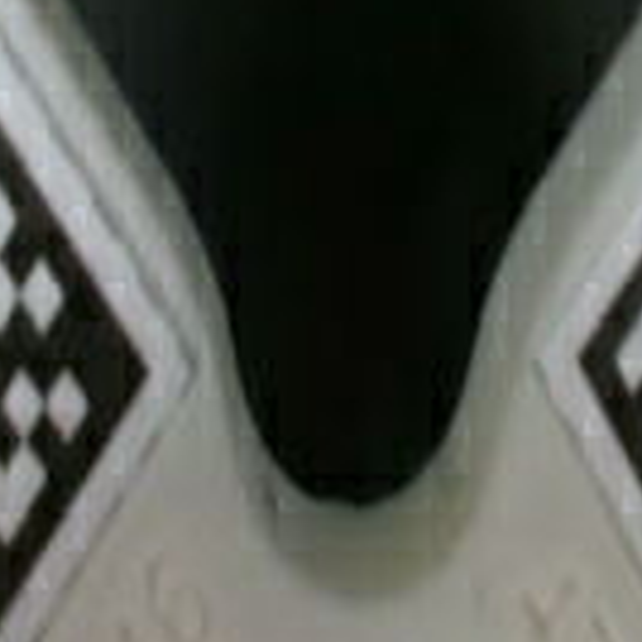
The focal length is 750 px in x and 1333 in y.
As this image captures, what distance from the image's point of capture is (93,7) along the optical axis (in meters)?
0.097

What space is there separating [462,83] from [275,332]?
0.031m

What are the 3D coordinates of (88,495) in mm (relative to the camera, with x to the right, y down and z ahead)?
(-20, 8, 64)

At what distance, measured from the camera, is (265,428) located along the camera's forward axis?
106 millimetres

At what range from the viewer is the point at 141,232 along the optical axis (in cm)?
6.2

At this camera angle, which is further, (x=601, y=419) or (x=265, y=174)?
(x=265, y=174)

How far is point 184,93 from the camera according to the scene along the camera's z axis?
0.099 metres

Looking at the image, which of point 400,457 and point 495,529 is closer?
point 495,529

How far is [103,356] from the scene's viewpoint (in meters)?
0.063

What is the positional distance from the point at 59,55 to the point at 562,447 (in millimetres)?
42

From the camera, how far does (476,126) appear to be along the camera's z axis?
10.1cm

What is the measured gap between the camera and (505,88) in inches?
3.97

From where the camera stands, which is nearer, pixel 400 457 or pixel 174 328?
pixel 174 328

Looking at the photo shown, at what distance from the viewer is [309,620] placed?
6.5 centimetres

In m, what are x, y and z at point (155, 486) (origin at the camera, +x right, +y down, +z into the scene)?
(-0.014, 0.008, 0.064)

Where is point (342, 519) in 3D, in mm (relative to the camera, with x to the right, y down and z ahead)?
(2, 10, 66)

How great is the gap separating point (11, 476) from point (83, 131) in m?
0.018

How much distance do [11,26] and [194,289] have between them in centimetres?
1.8

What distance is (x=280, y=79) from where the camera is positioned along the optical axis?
0.099 m
